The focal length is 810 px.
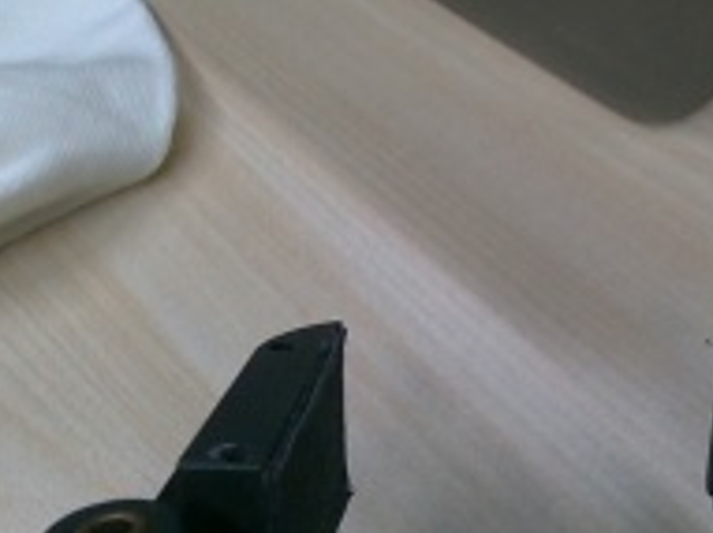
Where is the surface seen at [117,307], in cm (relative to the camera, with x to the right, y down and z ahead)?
(-4.2, 0.8, 15.2)

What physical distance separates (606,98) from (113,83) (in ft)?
0.31

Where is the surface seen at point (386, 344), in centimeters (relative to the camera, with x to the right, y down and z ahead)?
(0.5, 1.3, 13.7)

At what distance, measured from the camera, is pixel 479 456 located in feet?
0.41

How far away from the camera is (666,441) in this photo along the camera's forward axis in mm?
119

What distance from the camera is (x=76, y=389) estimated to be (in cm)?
14.4

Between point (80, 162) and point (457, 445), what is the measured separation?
0.08 m

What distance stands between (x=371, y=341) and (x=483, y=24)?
0.08 metres

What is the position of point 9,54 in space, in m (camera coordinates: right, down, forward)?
(-0.075, -0.046, 0.191)

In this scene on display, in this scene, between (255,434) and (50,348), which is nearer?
(255,434)

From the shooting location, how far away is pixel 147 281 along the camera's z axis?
0.504 ft

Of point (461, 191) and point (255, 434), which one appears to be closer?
point (255, 434)

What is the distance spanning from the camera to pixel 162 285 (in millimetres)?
153

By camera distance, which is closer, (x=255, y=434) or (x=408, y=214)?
(x=255, y=434)

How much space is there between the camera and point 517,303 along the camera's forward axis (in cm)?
13.7

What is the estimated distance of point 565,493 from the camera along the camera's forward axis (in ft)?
0.39

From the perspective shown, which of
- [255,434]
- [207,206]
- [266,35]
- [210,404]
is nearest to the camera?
[255,434]

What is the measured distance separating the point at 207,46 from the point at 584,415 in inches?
4.63

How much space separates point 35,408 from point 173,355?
0.080 feet

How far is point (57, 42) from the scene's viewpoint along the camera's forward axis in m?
0.19

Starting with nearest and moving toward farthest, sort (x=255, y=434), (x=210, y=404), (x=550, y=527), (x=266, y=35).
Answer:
(x=255, y=434)
(x=550, y=527)
(x=210, y=404)
(x=266, y=35)

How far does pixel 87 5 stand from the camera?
197 millimetres

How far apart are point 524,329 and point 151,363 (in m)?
0.06
